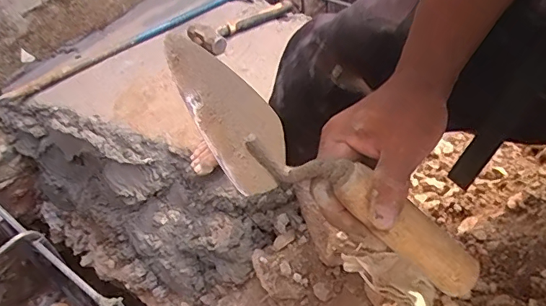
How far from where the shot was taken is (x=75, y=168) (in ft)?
3.279

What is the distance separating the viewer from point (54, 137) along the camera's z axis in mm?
989

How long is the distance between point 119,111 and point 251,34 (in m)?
0.380

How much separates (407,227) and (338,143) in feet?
0.237

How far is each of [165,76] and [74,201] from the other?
0.350 meters

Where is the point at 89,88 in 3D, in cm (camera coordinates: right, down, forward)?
(-39.7, -14.0, 101.9)

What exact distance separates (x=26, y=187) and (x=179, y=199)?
431 millimetres

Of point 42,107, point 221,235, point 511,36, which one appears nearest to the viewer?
point 511,36

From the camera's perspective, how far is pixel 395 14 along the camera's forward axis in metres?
0.456

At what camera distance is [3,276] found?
3.736 ft

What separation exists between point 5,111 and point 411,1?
0.875 m

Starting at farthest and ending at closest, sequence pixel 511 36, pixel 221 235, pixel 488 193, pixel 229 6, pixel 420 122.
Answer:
pixel 229 6 → pixel 221 235 → pixel 488 193 → pixel 511 36 → pixel 420 122

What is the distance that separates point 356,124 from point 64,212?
0.966 metres

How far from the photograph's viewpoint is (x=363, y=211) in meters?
0.321

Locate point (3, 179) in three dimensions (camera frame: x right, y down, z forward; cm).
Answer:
(-59.6, 5.9, 103.8)

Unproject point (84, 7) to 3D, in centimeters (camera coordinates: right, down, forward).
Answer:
(-43.9, -34.0, 110.0)

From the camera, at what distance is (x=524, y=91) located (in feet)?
1.390

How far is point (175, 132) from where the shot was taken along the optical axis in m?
0.926

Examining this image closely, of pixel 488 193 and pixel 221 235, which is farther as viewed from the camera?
pixel 221 235

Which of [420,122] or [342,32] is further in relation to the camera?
[342,32]

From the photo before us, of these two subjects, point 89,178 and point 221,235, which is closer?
point 221,235

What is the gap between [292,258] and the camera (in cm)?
79.9

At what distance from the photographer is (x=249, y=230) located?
854 millimetres
